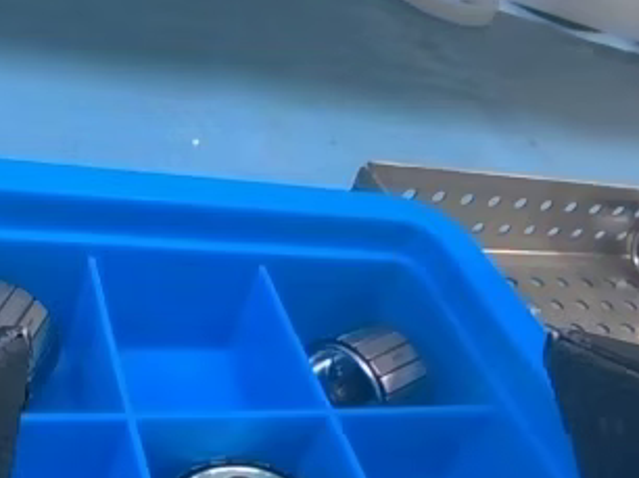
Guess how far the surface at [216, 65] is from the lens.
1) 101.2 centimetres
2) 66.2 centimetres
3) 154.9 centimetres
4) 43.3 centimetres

4)

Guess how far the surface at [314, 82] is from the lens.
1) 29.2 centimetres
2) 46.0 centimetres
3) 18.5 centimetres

2)

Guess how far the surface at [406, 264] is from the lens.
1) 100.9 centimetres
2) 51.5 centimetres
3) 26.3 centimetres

3)

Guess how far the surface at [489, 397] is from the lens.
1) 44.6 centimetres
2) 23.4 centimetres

2)

